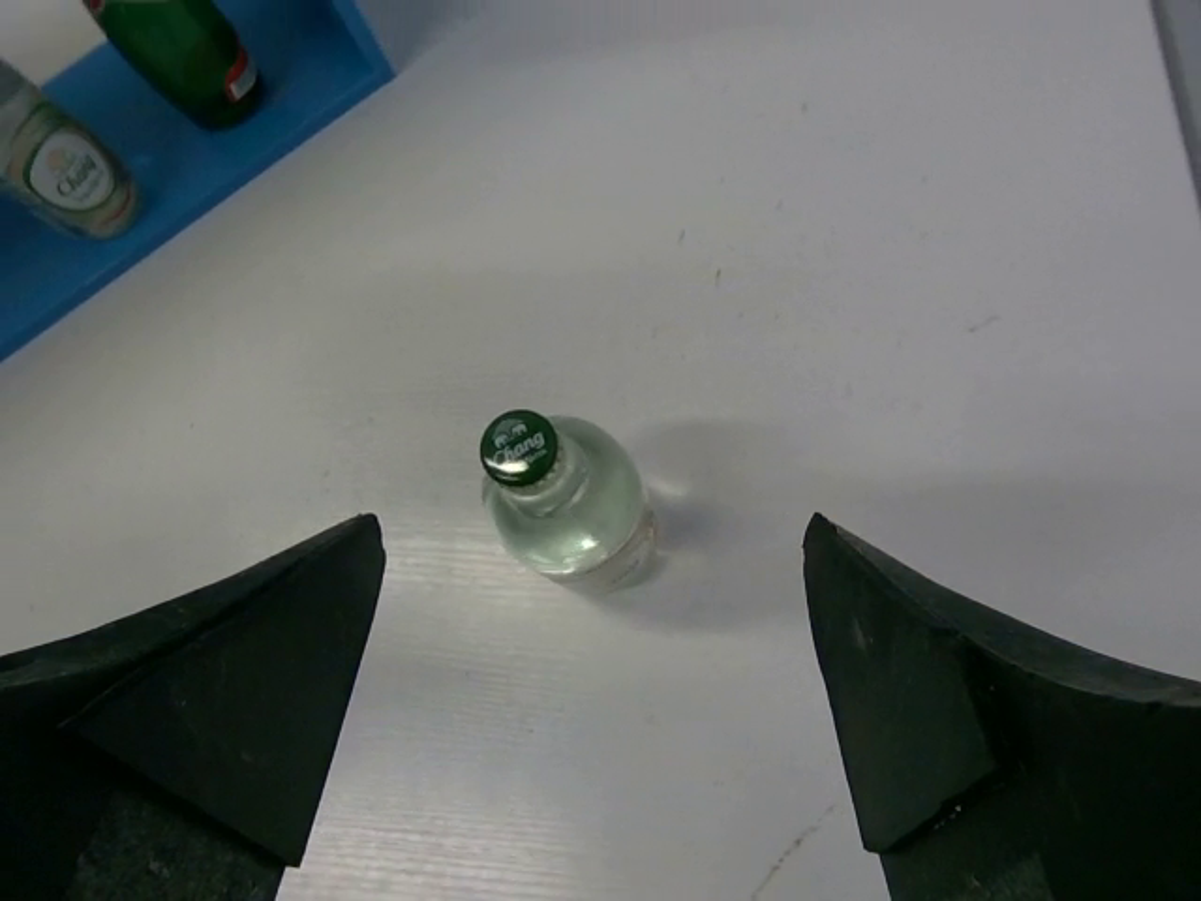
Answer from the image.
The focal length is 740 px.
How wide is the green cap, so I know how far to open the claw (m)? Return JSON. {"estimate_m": 0.026}
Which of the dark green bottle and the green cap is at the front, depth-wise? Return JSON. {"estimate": "green cap"}
